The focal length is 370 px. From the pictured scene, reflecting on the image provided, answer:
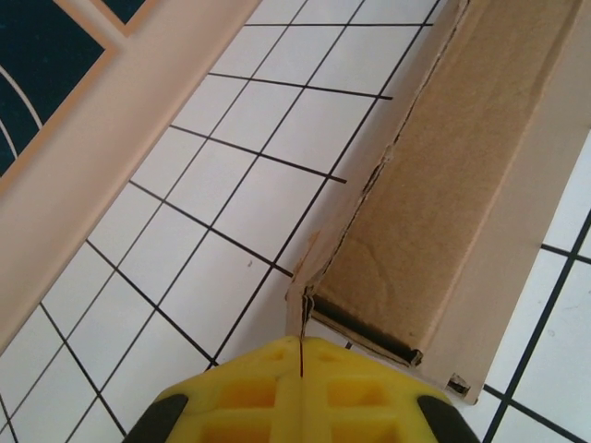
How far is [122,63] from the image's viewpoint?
0.50 metres

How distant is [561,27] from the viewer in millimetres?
130

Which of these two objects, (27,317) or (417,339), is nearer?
(417,339)

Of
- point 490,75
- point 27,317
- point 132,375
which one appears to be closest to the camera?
point 490,75

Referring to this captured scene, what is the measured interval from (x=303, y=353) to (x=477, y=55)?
12.2cm

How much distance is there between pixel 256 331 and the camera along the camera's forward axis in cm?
31.2

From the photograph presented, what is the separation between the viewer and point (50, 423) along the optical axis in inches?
14.78

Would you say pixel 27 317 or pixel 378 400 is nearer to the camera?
pixel 378 400

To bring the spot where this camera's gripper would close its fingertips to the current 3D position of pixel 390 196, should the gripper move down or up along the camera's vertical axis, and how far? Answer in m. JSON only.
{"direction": "up", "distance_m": 0.043}

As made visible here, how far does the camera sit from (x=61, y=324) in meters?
0.44

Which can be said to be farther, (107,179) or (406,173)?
(107,179)

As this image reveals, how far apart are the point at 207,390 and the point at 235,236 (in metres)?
0.31

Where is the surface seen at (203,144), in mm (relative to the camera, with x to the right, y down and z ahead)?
(-117, -103, 473)

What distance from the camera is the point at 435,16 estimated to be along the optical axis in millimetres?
382

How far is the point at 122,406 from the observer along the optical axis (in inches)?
13.47

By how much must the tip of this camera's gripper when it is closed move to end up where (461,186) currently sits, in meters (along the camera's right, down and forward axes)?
(0.052, -0.046, 0.022)

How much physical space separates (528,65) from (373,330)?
107 millimetres

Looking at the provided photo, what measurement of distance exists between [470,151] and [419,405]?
88 mm

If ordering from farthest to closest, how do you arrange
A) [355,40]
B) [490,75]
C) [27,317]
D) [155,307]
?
[27,317] > [355,40] > [155,307] > [490,75]

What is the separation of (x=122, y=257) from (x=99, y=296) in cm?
5.3

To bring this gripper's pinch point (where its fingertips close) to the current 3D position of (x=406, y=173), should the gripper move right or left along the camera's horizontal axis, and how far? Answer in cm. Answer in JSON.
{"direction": "right", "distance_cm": 3.6}

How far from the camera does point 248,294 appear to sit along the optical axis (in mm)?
333

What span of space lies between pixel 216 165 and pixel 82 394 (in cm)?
28.4

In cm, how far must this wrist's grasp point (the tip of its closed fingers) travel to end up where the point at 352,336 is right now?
2.4

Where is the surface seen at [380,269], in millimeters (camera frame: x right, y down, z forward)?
(27, 14, 112)

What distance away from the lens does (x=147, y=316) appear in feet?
1.25

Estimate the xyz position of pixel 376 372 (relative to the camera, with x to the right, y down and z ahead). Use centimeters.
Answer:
(1.6, 3.0, 7.2)
